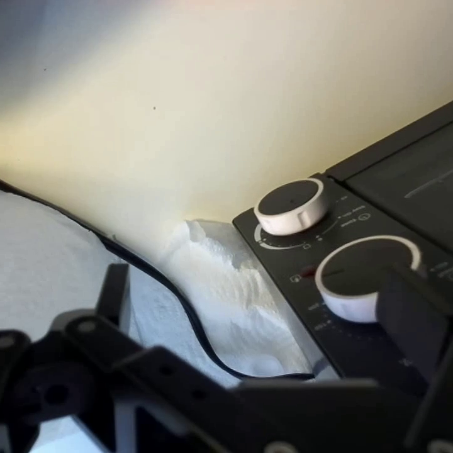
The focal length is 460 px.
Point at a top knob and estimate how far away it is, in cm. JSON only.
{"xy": [292, 208], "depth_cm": 25.4}
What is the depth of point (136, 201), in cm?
33.3
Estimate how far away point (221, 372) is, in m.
0.36
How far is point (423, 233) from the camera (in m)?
0.22
